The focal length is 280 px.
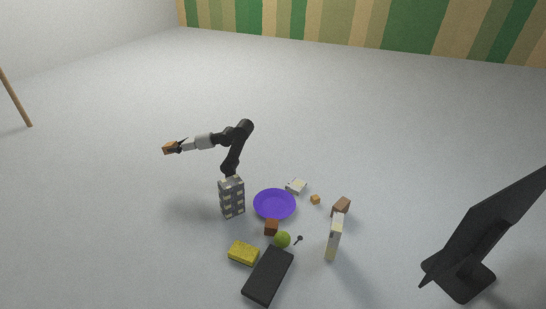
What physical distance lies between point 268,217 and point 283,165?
412 millimetres

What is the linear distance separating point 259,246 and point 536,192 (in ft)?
3.073

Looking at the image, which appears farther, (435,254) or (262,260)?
(435,254)

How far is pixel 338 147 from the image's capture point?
162.6cm

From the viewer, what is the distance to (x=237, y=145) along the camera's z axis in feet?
3.589

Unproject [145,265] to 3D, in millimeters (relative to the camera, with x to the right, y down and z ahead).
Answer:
(-452, 395, 978)

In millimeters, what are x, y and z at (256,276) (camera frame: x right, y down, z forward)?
(-56, 413, 933)

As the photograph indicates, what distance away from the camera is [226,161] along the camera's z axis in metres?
1.168

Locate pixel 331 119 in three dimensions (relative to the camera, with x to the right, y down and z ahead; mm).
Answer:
(406, -242, 1896)

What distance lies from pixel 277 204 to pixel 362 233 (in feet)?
1.232

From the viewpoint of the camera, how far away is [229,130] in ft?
3.705

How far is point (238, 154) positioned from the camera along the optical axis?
1135mm

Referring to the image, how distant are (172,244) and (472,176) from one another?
1.511 metres

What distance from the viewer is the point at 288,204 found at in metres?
1.230

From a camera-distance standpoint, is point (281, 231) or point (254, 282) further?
point (281, 231)

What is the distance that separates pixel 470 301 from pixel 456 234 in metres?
0.445

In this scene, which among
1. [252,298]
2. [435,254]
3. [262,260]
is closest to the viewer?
[252,298]

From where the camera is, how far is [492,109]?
83.07 inches

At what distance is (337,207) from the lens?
1142 millimetres

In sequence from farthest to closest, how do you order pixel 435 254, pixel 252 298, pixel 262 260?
pixel 435 254, pixel 262 260, pixel 252 298

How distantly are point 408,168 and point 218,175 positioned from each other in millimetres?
1010

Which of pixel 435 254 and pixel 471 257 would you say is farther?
pixel 435 254

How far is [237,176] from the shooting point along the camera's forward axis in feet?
3.668
